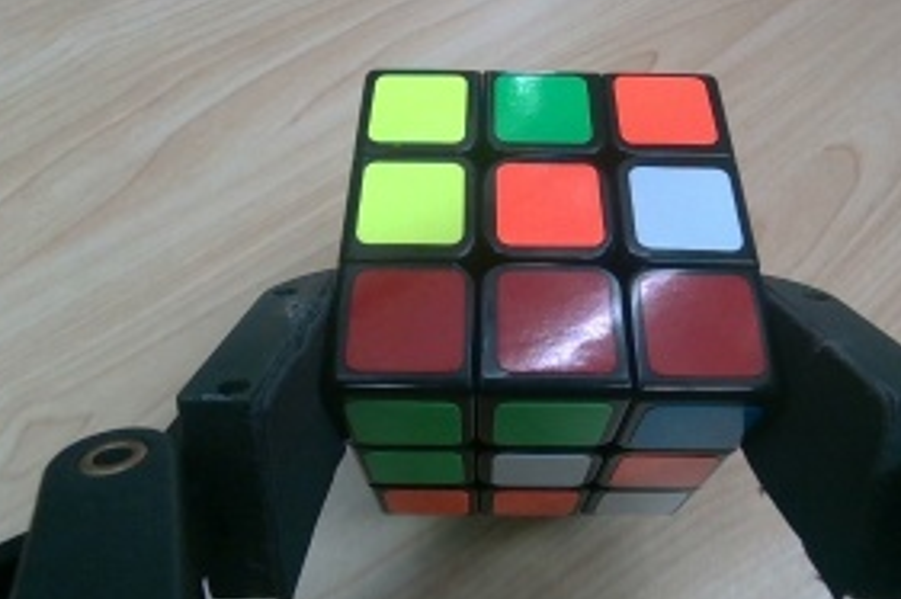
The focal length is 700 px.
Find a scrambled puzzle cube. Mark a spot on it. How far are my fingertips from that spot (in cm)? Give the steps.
Where the fingertips would meet: at (537, 348), depth ≈ 11.4 cm
Scrambled puzzle cube: at (549, 373), depth ≈ 7.3 cm
Forward = object depth - fingertip depth = 7.3 - 11.4 = -4.1 cm
Right of the fingertips ≈ -0.2 cm
Down from the fingertips ≈ 0.0 cm
Total distance = √(forward² + right² + down²) = √((-4.1)² + (-0.2)² + 0.0²) = 4.1 cm
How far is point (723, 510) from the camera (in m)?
0.151
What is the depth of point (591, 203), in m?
0.082
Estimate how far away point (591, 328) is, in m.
0.075
